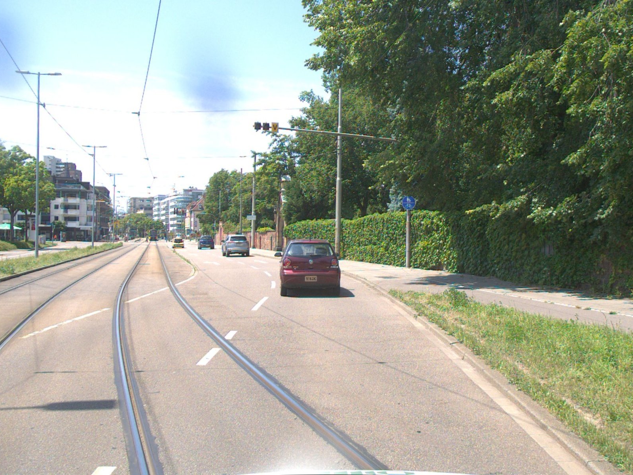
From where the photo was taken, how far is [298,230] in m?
50.6

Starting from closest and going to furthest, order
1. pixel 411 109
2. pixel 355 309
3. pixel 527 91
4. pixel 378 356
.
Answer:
pixel 378 356
pixel 355 309
pixel 527 91
pixel 411 109

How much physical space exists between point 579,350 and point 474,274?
613 inches

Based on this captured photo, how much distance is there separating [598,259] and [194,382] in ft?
42.7

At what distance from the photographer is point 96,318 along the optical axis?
12.7 m

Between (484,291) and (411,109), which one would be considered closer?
(484,291)

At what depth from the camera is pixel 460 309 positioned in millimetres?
12468

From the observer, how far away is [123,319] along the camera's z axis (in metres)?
12.4

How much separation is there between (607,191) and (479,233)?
8.92 metres

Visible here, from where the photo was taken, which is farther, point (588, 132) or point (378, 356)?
point (588, 132)

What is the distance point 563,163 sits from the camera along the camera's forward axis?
15.9 m

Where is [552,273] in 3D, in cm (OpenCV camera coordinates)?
(683, 100, 1830)

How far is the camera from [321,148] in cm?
5034

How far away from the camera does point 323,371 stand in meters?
7.65

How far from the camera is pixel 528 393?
616 centimetres

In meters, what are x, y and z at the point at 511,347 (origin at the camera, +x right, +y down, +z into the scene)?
(2.63, 1.42, 8.57)

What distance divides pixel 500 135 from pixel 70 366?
18.4m

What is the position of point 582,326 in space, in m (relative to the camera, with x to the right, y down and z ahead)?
(4.27, 1.36, 10.18)

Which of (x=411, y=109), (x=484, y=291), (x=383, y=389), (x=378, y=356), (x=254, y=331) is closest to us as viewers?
(x=383, y=389)

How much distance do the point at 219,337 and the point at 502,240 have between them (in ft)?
40.9

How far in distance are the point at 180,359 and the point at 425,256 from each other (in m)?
19.5

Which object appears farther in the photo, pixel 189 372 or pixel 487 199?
pixel 487 199

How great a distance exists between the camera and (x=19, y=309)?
14.1 meters
